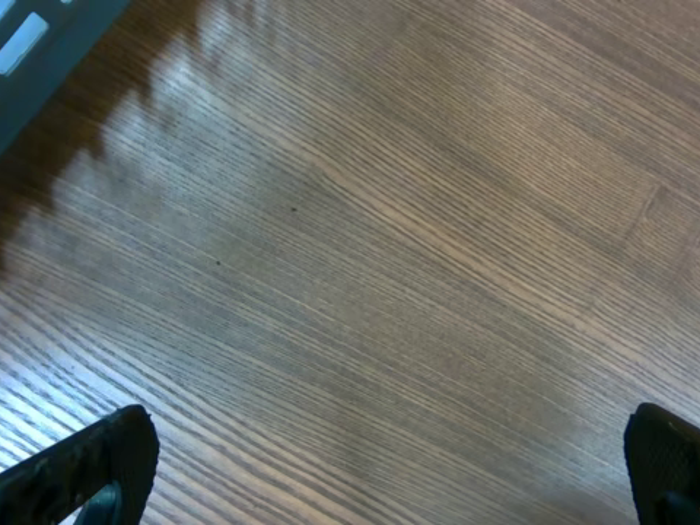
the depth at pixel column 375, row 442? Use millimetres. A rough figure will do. Approx. 244 mm
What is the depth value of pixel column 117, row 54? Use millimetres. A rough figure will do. Approx. 247 mm
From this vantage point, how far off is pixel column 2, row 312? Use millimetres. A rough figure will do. Approx. 245 mm
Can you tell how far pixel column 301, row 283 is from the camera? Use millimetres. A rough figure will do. Approx. 246 mm
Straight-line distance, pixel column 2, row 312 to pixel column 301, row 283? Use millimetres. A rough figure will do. Approx. 145 mm
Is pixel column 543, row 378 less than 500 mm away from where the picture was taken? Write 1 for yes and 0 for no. 1
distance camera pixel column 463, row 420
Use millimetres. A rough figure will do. Approx. 244 mm
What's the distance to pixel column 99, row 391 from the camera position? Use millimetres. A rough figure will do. Approx. 245 mm
